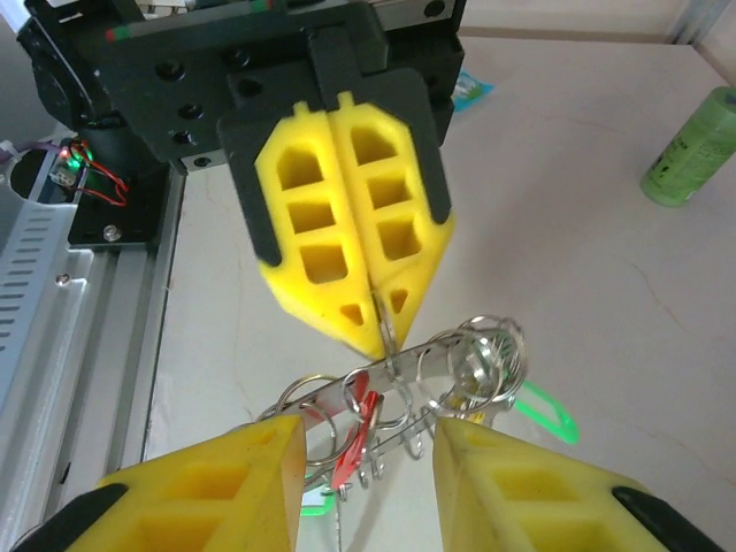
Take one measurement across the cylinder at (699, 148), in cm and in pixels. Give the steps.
Physical size ~ 4.9 cm
Endpoints: (678, 131), (721, 166)
Size in pixels = sqrt((721 - 678)**2 + (166 - 131)**2) = 55 px
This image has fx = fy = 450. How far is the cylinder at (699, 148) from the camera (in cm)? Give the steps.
Distance = focal length * physical size / size in pixels = 450 * 4.9 / 55 = 40.1 cm
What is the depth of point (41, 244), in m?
0.365
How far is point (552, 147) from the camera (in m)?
0.499
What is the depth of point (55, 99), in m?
0.321
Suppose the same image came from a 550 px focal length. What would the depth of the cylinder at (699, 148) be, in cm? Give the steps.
Distance = focal length * physical size / size in pixels = 550 * 4.9 / 55 = 49.0 cm
